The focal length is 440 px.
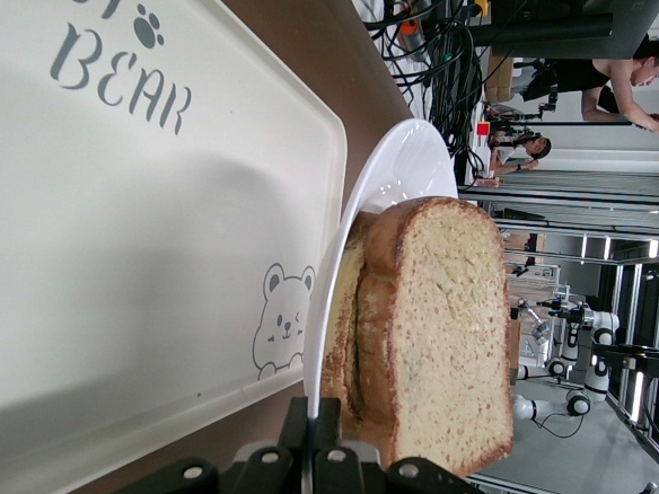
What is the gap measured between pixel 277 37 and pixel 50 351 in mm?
272

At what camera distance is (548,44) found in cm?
91.1

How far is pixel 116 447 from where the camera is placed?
231mm

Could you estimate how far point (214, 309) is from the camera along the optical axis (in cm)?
30.1

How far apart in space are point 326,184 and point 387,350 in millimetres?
310

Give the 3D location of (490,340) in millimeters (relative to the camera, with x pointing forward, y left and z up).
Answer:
(210, -79, -46)

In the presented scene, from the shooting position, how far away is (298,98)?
1.250 feet

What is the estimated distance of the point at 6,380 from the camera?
0.580 feet

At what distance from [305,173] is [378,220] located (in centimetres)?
22.6

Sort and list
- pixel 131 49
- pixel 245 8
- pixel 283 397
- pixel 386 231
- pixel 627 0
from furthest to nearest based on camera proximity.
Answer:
pixel 627 0, pixel 283 397, pixel 245 8, pixel 131 49, pixel 386 231

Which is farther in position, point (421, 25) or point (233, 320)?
point (421, 25)

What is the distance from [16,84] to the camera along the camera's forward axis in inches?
6.80

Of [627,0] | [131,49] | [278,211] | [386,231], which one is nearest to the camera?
[386,231]

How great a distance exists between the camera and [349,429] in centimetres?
16.8

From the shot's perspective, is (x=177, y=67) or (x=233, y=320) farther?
(x=233, y=320)

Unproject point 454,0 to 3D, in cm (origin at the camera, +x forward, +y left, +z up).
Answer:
(71.2, -20.3, 40.2)

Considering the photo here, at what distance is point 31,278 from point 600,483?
2585 millimetres

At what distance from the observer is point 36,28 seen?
178 millimetres

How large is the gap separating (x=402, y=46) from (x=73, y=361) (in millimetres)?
631

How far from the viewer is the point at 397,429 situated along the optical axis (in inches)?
6.46

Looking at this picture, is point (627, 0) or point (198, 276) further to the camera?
point (627, 0)

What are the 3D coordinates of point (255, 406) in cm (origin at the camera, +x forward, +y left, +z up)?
(36.7, 6.2, -13.5)

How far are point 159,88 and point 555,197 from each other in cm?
132.3
